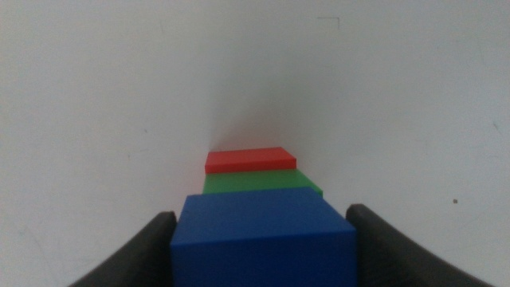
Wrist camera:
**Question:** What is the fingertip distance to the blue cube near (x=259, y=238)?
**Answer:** ~14 mm

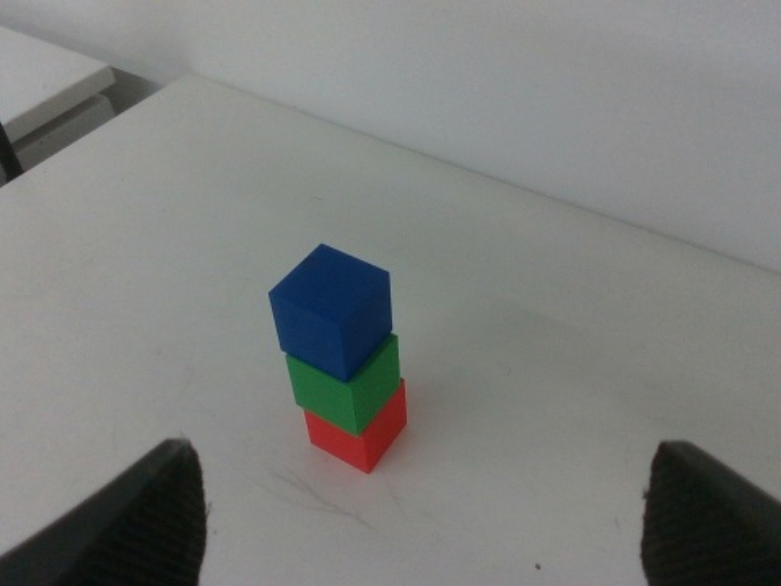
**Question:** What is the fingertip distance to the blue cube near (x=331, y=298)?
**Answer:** ~296 mm

